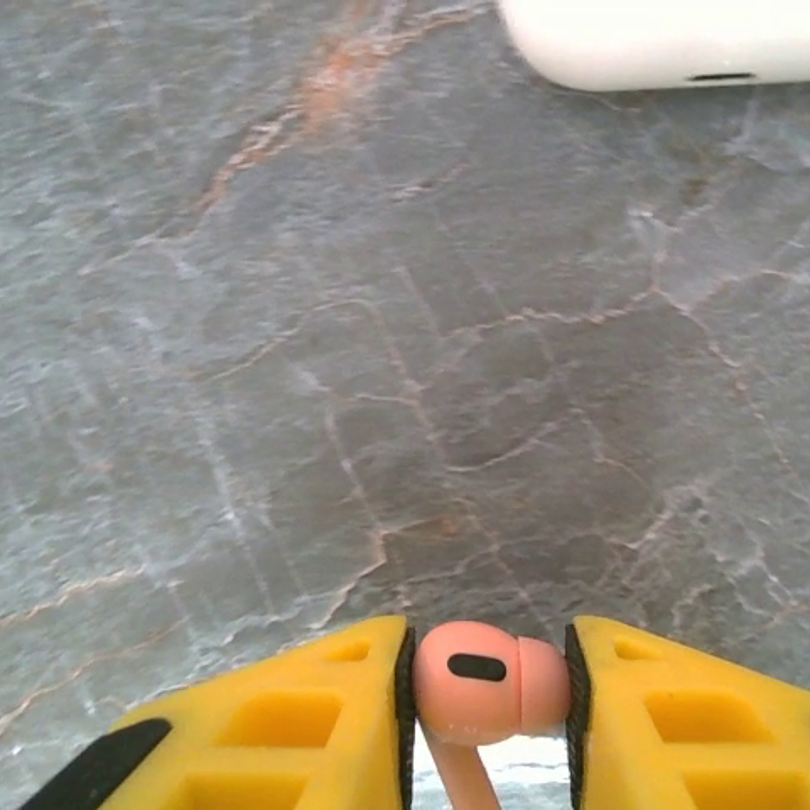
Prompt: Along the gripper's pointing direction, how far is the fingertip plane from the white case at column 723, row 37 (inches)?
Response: 1.0 inches

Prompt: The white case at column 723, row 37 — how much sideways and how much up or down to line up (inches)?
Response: 1.1 inches right and 3.0 inches up

